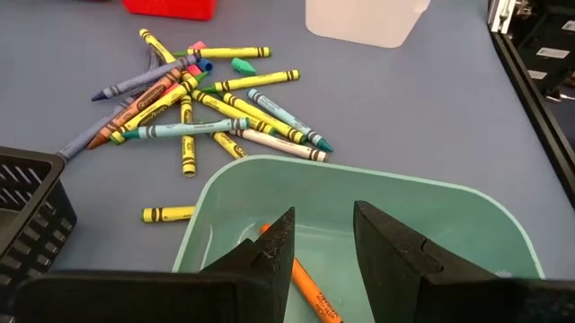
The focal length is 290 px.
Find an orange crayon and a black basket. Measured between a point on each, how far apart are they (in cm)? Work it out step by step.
Orange crayon: pixel (153, 94), depth ≈ 23.1 cm
Black basket: pixel (37, 211), depth ≈ 13.0 cm
Gap in the image plane ≈ 7.7 cm
Depth gap = 23.1 - 13.0 = 10.1 cm
Total distance = sqrt(gap in the image plane^2 + depth gap^2) = sqrt(7.7^2 + 10.1^2) = 12.7 cm
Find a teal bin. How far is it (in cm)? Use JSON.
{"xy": [264, 184], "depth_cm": 15.9}
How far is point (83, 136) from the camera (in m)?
0.210
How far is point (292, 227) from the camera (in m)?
0.089
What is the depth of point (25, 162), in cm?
14.5
